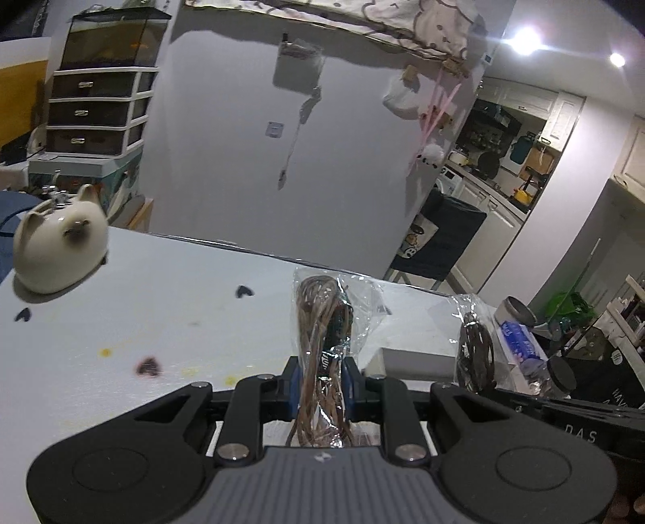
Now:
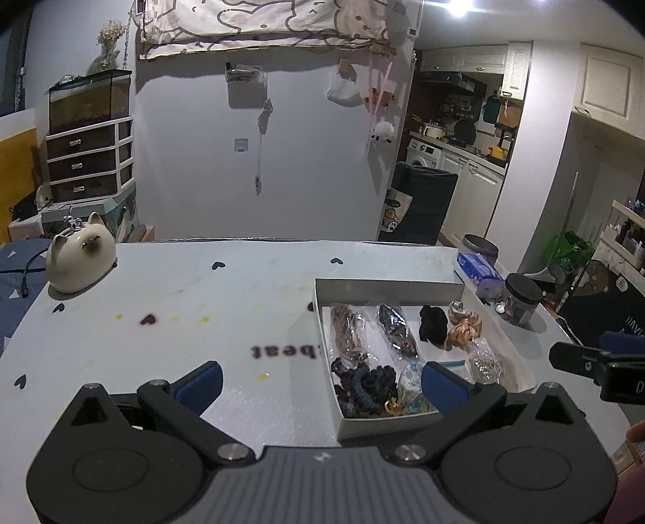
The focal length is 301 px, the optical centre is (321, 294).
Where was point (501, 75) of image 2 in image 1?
[543, 121]
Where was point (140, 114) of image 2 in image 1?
[168, 67]
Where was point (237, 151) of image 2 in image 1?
[269, 136]
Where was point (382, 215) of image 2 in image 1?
[403, 240]
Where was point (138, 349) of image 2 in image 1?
hidden
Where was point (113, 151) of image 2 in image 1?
[127, 104]
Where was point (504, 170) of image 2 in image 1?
[525, 216]
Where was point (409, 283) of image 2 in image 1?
hidden
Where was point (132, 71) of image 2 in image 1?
[172, 17]
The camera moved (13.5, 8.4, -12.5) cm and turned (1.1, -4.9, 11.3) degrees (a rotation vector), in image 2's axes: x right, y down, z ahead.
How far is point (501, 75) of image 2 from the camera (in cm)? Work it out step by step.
Same point in image 1: (543, 121)
Lens distortion: too large to triangulate
Depth ≈ 162.0 cm
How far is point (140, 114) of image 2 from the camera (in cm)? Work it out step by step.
Same point in image 1: (168, 67)
Lens distortion: too large to triangulate
Depth ≈ 88.9 cm
